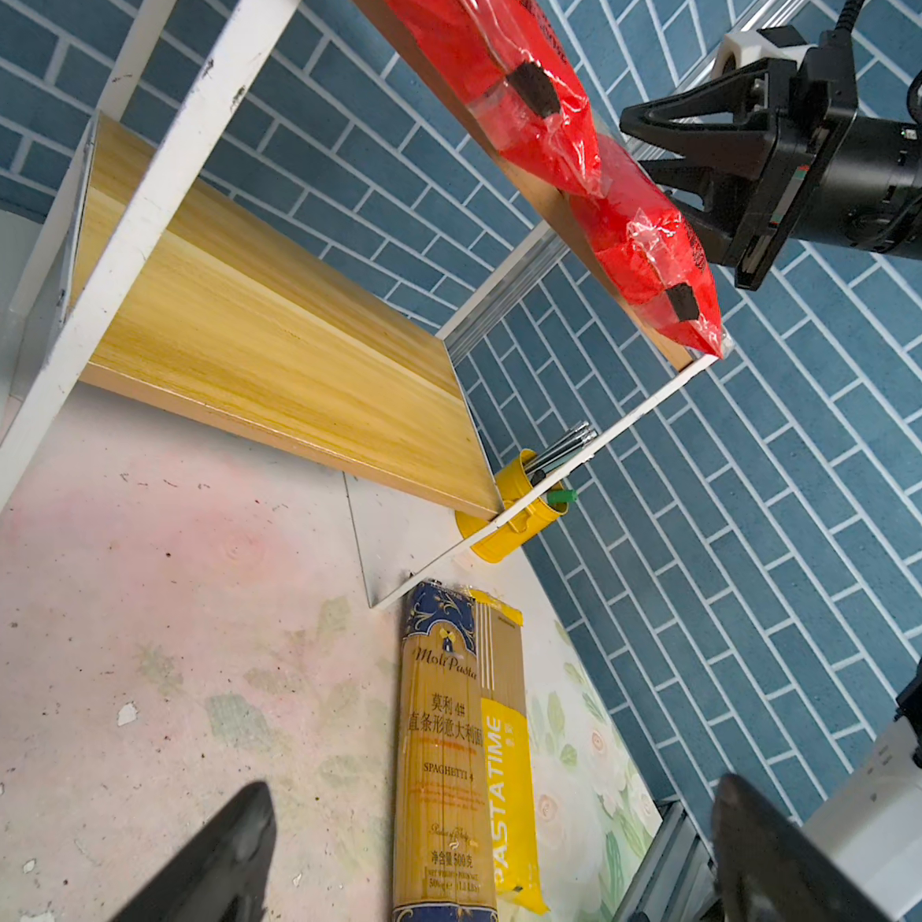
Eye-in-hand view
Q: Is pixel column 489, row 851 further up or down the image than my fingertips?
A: Down
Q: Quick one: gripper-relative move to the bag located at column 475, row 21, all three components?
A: Left: 0.002 metres; up: 0.128 metres; forward: 0.114 metres
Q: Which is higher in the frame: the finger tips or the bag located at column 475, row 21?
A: The bag located at column 475, row 21
